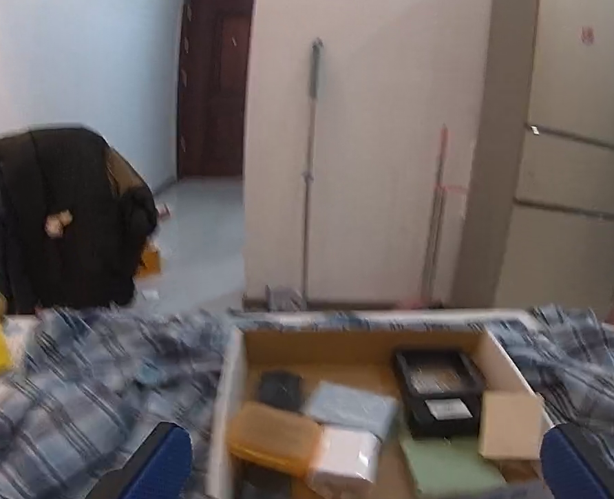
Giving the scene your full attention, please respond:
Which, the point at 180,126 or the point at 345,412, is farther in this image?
the point at 180,126

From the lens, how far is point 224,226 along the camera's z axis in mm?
3121

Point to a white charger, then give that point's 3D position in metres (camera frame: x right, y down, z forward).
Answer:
[343,459], at (0.022, 0.138, 0.255)

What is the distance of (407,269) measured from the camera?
1.844 m

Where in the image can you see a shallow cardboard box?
(237, 390)

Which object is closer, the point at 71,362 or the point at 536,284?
the point at 71,362

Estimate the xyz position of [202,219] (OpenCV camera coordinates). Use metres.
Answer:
(-0.829, -0.249, 3.274)

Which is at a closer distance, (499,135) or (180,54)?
(499,135)

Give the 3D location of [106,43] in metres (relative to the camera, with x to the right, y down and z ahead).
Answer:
(-1.476, -1.504, 2.548)

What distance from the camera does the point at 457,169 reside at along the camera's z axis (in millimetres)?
1683

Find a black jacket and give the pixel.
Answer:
[65, 211]

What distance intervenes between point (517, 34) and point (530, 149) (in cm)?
43.9

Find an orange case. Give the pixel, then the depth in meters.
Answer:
(272,435), 0.265 meters

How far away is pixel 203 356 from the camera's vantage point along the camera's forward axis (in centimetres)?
38.7

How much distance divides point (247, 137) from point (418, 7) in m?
0.878

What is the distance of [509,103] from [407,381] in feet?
4.233

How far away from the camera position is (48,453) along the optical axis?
23.9cm

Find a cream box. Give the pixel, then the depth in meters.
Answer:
(510, 425), 0.265 meters

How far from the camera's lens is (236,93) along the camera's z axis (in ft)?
13.450

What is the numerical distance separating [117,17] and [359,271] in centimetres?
262.5

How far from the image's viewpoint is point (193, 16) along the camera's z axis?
3846 mm

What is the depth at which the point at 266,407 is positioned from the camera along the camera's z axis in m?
0.286
